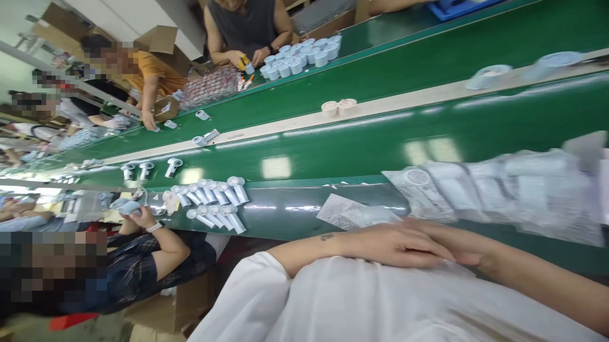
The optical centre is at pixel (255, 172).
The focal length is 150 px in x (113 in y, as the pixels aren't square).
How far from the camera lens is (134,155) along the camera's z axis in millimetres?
1161

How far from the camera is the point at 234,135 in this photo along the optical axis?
809 millimetres

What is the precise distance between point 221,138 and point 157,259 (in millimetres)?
798

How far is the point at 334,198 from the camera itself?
1.712ft

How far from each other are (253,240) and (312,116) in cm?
144.4

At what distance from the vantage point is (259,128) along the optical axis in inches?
30.05

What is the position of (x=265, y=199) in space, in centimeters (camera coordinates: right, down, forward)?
(4.3, 15.4, 63.3)

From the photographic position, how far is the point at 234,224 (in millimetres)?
609

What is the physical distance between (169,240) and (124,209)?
0.909 feet

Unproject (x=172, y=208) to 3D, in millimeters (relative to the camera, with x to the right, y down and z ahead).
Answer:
(-470, 270, 843)

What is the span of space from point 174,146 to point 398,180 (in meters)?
1.088

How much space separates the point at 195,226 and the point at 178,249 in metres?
0.173

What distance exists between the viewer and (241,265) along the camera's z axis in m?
0.276

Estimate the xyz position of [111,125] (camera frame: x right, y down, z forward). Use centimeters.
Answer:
(-129.1, -55.3, 134.3)

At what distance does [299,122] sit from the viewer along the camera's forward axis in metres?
0.682

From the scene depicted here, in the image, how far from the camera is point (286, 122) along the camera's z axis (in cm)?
71.3

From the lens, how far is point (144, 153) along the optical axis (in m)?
1.115
